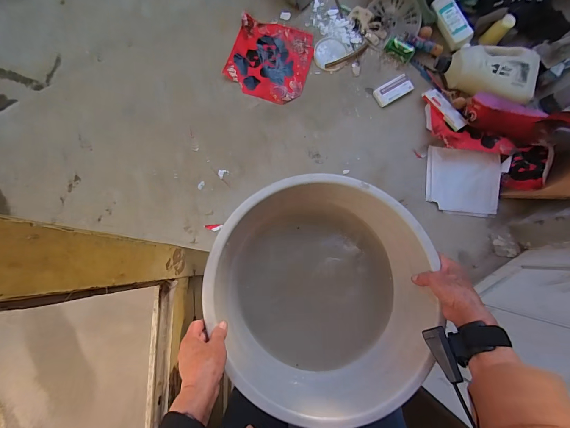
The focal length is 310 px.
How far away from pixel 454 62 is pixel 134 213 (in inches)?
53.20

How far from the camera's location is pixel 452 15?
1.222m

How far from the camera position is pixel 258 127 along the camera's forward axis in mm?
1212

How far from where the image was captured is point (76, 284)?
251 mm

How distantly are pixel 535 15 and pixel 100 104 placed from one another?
1.788 metres

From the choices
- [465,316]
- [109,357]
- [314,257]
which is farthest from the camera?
[109,357]

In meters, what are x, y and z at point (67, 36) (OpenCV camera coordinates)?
(-0.907, -0.739, 1.286)

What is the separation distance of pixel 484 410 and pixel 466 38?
4.473ft

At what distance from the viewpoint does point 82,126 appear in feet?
3.988

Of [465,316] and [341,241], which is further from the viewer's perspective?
[341,241]

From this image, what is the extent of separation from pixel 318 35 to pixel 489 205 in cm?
96.6

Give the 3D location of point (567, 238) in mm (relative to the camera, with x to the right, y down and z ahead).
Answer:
(847, 73, 926)

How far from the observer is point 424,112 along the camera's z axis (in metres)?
1.231

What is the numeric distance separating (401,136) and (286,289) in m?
0.901

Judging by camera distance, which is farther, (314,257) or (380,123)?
(380,123)

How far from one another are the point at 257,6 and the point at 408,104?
2.446 feet

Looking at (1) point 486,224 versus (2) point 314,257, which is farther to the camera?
(1) point 486,224

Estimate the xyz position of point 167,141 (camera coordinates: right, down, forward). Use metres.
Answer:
(-0.456, -0.281, 1.203)

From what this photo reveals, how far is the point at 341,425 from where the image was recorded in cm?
43.0

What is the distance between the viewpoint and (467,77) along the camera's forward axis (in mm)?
1181

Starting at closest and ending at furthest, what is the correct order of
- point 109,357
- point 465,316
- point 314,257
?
point 465,316
point 314,257
point 109,357

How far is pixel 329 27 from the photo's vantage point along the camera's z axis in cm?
129.5

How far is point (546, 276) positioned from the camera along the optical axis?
2.871ft
